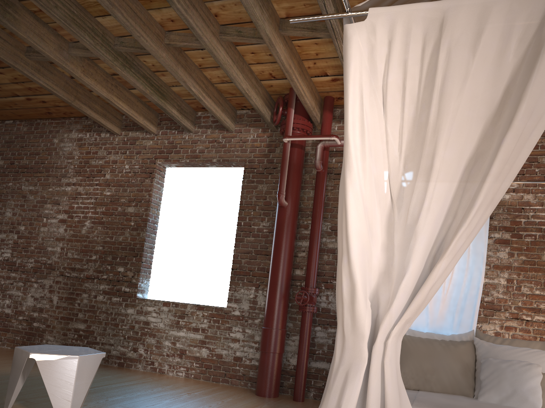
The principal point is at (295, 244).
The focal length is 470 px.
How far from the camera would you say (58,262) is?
21.3ft

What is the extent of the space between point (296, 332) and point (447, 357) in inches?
89.5

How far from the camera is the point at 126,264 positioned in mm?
6140

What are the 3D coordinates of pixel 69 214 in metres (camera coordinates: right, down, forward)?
(-3.17, -0.42, 6.58)

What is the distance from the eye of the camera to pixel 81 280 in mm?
6333

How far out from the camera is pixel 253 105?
5195 mm

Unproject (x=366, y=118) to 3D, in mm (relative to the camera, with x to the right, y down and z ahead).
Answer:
(249, -450, 1669)

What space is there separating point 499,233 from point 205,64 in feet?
11.6

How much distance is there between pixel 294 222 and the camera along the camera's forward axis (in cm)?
523

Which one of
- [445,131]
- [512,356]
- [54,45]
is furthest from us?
[54,45]

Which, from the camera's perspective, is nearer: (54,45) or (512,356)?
(512,356)

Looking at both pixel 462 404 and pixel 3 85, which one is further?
pixel 3 85

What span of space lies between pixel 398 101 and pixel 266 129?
4.28m

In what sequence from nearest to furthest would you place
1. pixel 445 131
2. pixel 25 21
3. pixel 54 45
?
pixel 445 131, pixel 25 21, pixel 54 45

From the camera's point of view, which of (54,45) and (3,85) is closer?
(54,45)

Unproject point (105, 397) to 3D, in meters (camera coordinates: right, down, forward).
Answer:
(-1.71, 1.38, 4.23)

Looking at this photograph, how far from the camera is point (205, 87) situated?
5221 mm

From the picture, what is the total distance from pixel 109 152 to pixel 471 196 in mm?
5990

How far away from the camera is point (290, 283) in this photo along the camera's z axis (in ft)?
17.0

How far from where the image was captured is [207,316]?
5.65 m

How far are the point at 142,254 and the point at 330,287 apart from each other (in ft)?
8.37

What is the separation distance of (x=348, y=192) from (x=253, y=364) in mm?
4124

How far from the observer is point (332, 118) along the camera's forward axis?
534 cm
